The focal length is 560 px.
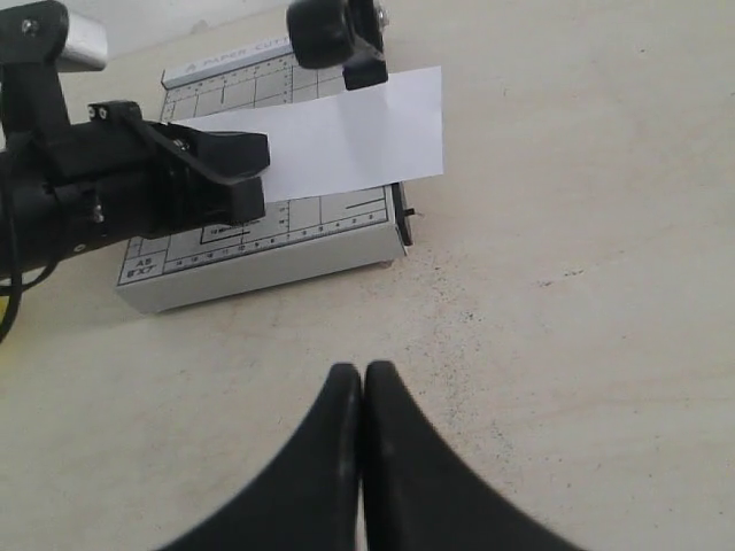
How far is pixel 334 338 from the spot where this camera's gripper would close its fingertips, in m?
0.207

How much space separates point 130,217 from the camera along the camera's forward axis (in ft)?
0.895

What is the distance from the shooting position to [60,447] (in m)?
0.334

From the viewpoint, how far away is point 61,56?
0.830 ft

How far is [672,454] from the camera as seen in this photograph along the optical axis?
9.58 inches

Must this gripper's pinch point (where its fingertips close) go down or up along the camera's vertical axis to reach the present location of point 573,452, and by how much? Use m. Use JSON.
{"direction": "down", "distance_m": 0.058}

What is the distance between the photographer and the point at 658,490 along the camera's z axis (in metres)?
0.237

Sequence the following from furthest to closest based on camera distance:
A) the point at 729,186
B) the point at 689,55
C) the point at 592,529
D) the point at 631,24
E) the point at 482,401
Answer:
1. the point at 631,24
2. the point at 689,55
3. the point at 729,186
4. the point at 482,401
5. the point at 592,529

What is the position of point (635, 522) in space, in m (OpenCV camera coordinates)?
(0.110, 0.110, 0.232)

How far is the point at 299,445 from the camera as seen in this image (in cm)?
8.3

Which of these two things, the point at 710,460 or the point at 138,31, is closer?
the point at 710,460

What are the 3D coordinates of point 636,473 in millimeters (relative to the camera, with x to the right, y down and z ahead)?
(115, 94, 243)

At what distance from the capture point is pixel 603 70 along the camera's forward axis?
396mm

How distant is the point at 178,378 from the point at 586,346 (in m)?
0.230

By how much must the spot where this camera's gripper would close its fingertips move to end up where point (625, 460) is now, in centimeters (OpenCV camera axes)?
(11.3, 5.8, 12.7)

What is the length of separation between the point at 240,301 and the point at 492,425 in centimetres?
17.5

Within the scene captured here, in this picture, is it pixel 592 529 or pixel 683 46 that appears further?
pixel 683 46

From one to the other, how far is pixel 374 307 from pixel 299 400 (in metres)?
0.068

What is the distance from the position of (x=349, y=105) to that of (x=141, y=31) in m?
0.342

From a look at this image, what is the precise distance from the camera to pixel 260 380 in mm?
323

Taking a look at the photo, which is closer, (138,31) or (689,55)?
(689,55)

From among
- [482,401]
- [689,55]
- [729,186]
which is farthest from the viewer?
[689,55]

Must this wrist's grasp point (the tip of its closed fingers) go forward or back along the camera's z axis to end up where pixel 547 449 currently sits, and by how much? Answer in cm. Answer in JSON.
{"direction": "forward", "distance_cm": 13.8}

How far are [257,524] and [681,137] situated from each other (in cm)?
35.7

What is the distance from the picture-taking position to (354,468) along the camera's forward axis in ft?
0.271

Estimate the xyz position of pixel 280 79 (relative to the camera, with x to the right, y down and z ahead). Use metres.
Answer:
(-0.065, -0.133, 0.437)

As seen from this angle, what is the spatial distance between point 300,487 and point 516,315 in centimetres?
24.6
